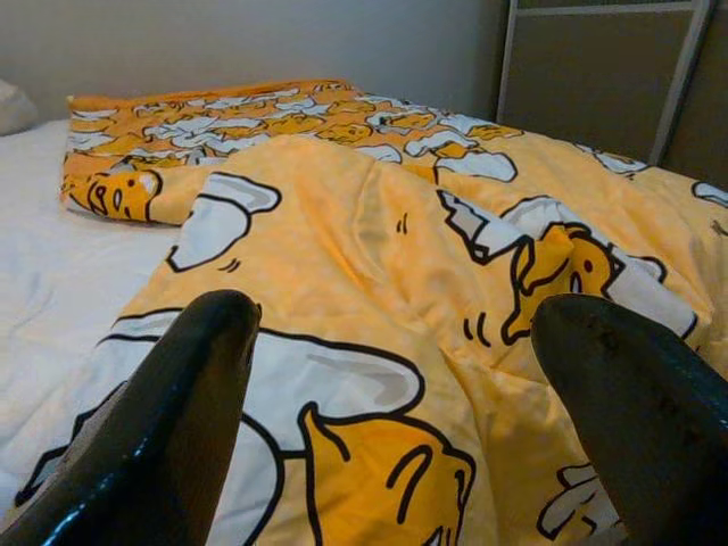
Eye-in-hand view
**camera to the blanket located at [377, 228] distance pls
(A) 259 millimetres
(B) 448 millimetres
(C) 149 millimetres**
(B)

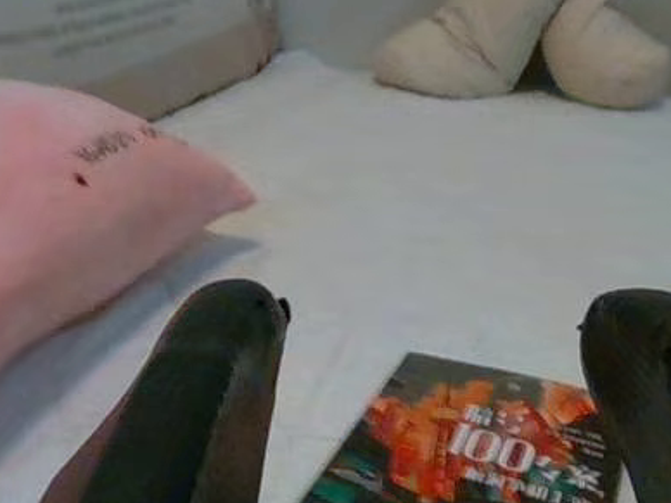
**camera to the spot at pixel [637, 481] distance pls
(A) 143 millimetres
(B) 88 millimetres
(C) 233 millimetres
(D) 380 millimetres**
(B)

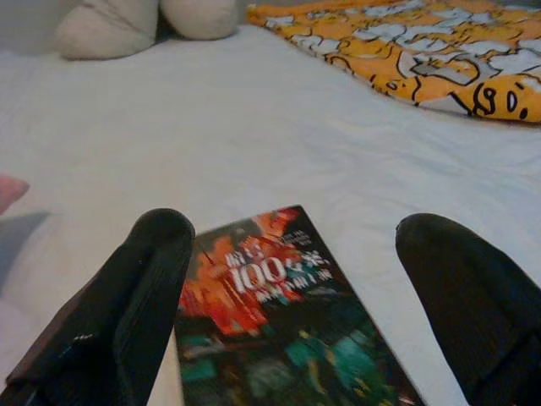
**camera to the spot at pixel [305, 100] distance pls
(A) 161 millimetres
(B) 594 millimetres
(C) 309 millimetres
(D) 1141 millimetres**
(B)

